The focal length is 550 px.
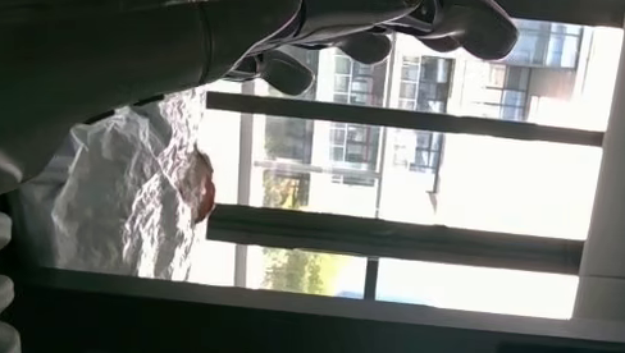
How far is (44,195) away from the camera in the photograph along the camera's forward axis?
42.6 centimetres

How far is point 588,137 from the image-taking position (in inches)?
59.25

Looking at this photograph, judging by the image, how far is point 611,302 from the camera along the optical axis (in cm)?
146.0

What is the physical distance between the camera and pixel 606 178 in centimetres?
142.6

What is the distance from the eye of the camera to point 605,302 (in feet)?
4.803

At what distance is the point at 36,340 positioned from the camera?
40.2 centimetres

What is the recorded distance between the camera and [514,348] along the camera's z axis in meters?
0.339

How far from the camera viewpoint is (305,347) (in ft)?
1.200

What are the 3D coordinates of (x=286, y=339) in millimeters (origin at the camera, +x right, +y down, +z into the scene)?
(-16, 109, 368)

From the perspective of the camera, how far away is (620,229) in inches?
56.32
